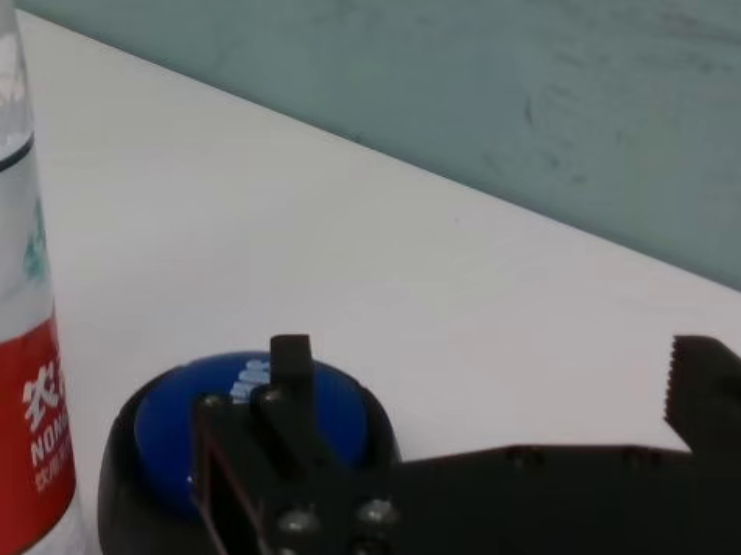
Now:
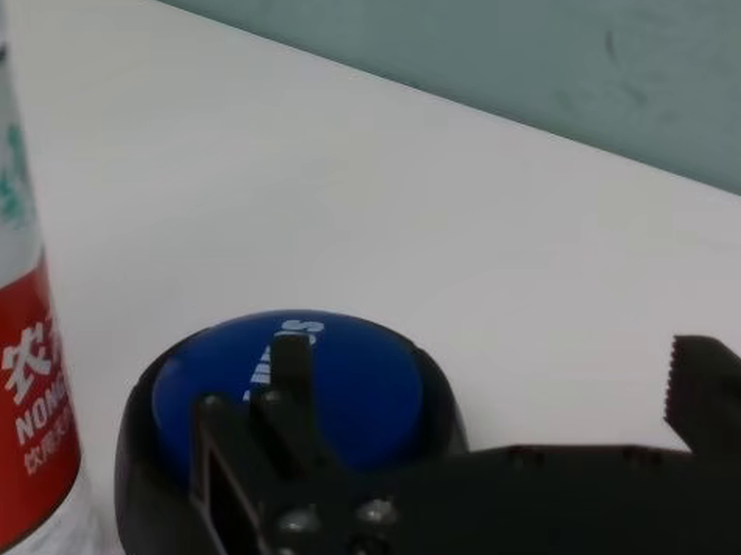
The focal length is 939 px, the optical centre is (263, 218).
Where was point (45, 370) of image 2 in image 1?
[54, 403]
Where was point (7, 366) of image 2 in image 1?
[26, 398]
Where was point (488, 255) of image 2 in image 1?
[423, 302]
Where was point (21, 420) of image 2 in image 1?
[35, 445]
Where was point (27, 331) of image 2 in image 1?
[42, 369]
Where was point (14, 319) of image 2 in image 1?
[34, 359]
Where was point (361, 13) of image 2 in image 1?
[311, 74]
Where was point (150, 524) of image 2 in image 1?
[133, 536]
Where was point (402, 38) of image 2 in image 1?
[347, 98]
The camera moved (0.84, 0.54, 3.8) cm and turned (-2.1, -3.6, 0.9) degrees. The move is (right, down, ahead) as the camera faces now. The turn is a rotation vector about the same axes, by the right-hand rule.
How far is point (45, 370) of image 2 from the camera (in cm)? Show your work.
Same point in image 1: (54, 403)
Lens distortion: small
Corrected for the turn = (54, 403) rotated by (2.1, 3.6, -0.9) degrees = (119, 368)
Parallax in x = 119 − 45 = 74 px
Pixels from centre = 119 − 263 = -144 px
Depth = (focal length × move right − pixels from centre × move ahead) / parallax = (939 × 0.84 − (-144) × 3.8) / 74 = (788.76 − (-547.2)) / 74 = 1335.96 / 74 = 18.1 cm
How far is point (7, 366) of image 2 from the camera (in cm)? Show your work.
Same point in image 1: (26, 398)
Lens distortion: small
Corrected for the turn = (26, 398) rotated by (2.1, 3.6, -0.9) degrees = (92, 364)
Parallax in x = 92 − 7 = 85 px
Pixels from centre = 92 − 263 = -171 px
Depth = (focal length × move right − pixels from centre × move ahead) / parallax = (939 × 0.84 − (-171) × 3.8) / 85 = (788.76 − (-649.8)) / 85 = 1438.56 / 85 = 16.9 cm
